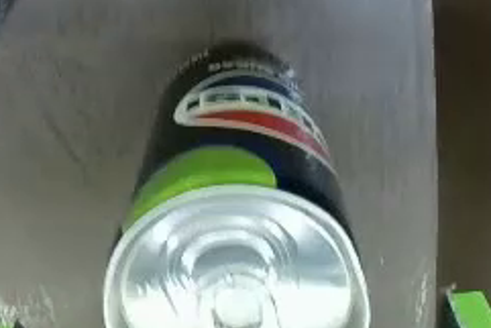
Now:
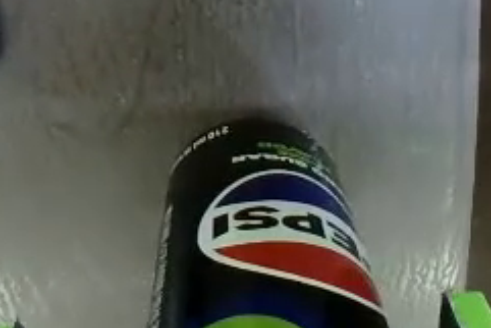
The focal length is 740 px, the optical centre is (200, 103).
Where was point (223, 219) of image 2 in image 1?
[195, 101]
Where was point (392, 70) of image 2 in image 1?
[353, 2]
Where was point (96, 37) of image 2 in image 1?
out of view
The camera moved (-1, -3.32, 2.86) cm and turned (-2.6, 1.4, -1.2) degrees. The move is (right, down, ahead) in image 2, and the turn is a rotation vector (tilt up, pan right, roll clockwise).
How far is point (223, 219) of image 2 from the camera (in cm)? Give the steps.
Same point in image 1: (195, 101)
Lens distortion: small
Without the rotation = (195, 101) rotated by (2.6, -1.4, 1.2) degrees = (177, 67)
Shift in y = 67 - 219 = -152 px
Pixels from centre = 67 - 103 = -36 px
Depth = (focal length * move down - pixels from centre * move ahead) / shift = (740 * (-3.32) - (-36) * 2.86) / (-152) = (-2456.8 - (-102.96)) / (-152) = -2353.84 / (-152) = 15.5 cm
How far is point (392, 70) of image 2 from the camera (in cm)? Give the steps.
Same point in image 1: (353, 2)
Lens distortion: small
Without the rotation = (353, 2) rotated by (2.6, -1.4, 1.2) degrees = (338, -29)
Shift in y = -29 - 70 = -99 px
Pixels from centre = -29 - 103 = -132 px
Depth = (focal length * move down - pixels from centre * move ahead) / shift = (740 * (-3.32) - (-132) * 2.86) / (-99) = (-2456.8 - (-377.52)) / (-99) = -2079.28 / (-99) = 21.0 cm
